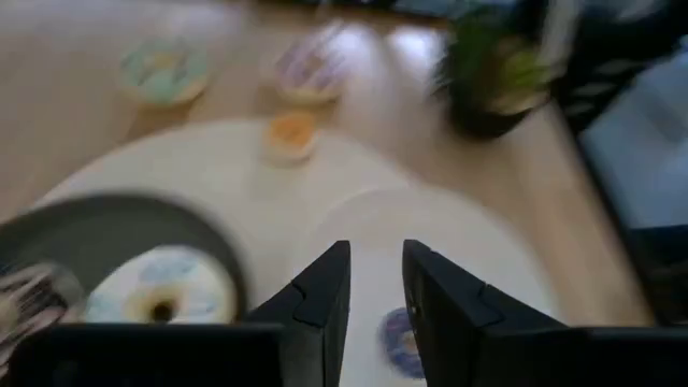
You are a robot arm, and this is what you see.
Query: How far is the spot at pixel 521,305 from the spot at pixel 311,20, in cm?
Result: About 49.8 cm
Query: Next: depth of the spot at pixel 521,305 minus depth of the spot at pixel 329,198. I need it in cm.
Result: About -24.9 cm
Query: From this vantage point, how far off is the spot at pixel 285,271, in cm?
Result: About 27.0 cm
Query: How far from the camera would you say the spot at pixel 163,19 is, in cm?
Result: About 43.0 cm
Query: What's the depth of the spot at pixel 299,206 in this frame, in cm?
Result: About 30.5 cm
